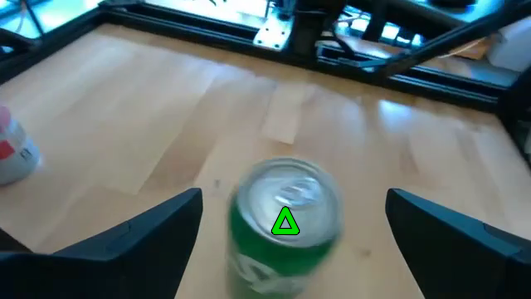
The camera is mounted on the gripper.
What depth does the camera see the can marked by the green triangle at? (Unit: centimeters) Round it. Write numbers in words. fourteen centimetres
